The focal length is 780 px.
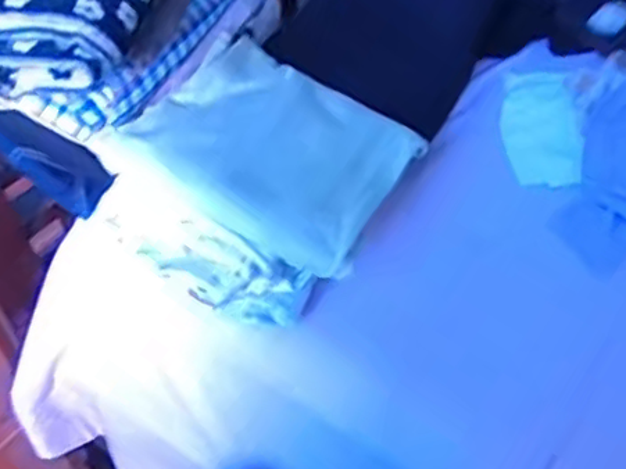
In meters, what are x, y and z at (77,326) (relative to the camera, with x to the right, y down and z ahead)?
(-0.257, 0.101, 0.861)

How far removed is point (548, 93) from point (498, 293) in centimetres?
26.6

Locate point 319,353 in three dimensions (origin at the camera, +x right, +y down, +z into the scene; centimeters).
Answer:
(0.6, 10.2, 67.1)

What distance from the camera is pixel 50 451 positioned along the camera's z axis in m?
0.910

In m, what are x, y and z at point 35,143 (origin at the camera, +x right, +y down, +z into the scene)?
(-0.272, -0.089, 0.777)

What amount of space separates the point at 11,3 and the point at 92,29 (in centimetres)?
6.2

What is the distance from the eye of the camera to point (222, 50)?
0.705 metres

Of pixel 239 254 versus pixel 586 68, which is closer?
pixel 239 254

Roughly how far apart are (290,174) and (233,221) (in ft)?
0.202

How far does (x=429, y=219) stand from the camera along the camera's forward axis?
28.03 inches

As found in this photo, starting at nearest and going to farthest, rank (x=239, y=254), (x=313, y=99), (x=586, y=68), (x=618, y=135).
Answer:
1. (x=239, y=254)
2. (x=313, y=99)
3. (x=618, y=135)
4. (x=586, y=68)

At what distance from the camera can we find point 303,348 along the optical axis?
67.2 cm

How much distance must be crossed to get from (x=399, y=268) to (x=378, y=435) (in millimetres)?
144

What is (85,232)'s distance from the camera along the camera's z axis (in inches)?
31.82

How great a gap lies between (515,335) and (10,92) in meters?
0.444

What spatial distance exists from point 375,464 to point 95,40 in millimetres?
400

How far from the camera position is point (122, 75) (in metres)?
0.615

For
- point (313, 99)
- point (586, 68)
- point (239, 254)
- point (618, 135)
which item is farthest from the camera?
point (586, 68)

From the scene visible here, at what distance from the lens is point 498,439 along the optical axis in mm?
617

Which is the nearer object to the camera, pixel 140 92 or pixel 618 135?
pixel 140 92

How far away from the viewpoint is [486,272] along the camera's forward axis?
2.249ft

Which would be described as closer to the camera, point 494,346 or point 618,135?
point 494,346

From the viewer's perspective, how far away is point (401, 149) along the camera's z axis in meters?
0.675
